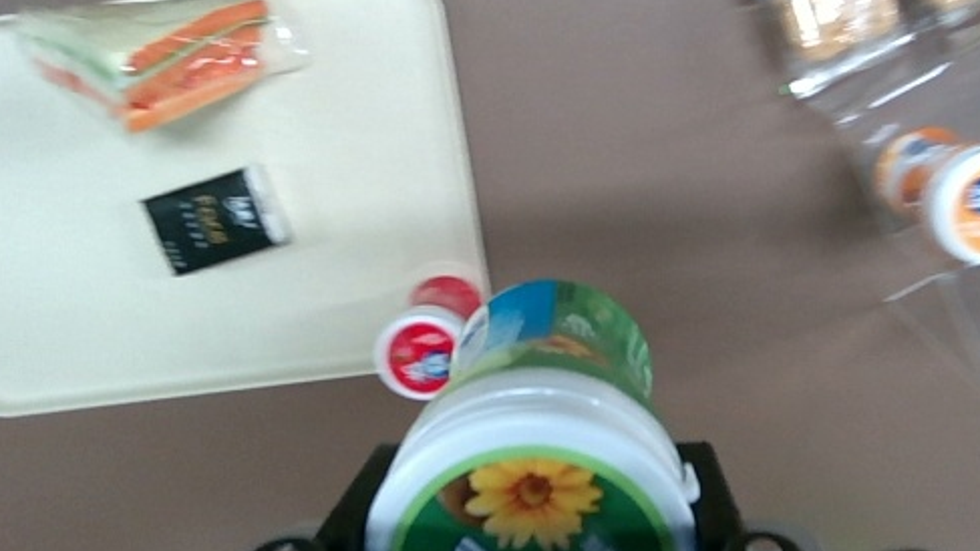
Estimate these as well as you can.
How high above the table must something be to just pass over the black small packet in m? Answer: 0.022
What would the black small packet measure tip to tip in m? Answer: 0.078
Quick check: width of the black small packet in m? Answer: 0.052
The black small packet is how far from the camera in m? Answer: 0.499
